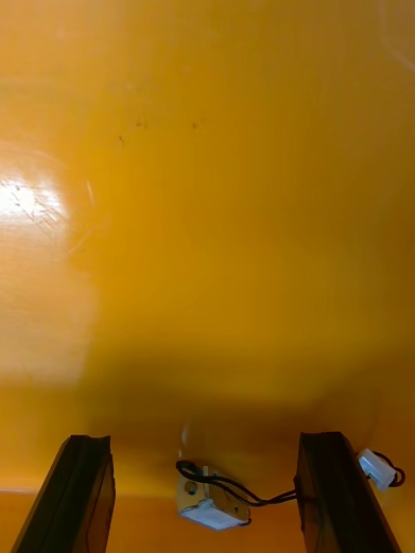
Tell me the distance between the camera and pixel column 345, row 268. Round it.
Answer: 3in
Tell me the distance between the camera and pixel column 293, row 281. Round it.
Answer: 3in
Tell me the distance between the camera and pixel column 244, row 262. Round it.
Answer: 3in
Tell me the distance between the camera and pixel column 323, row 45. Round it.
Answer: 2in
